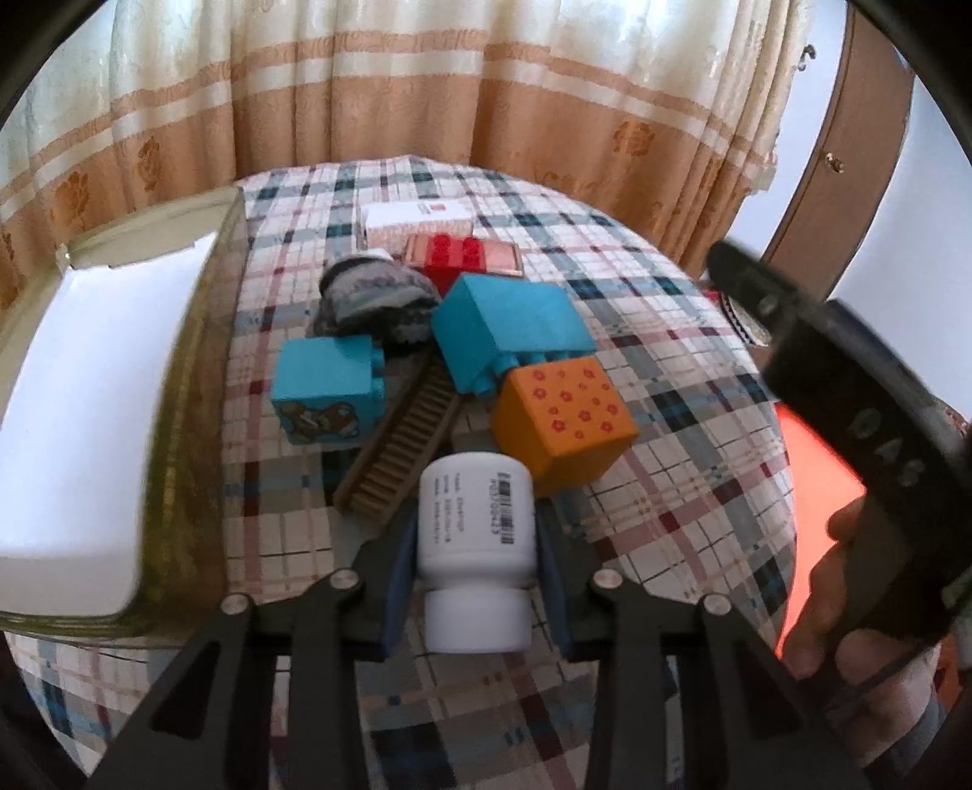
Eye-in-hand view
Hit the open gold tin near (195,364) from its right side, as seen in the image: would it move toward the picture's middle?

No

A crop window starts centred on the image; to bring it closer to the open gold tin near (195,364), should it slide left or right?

Left

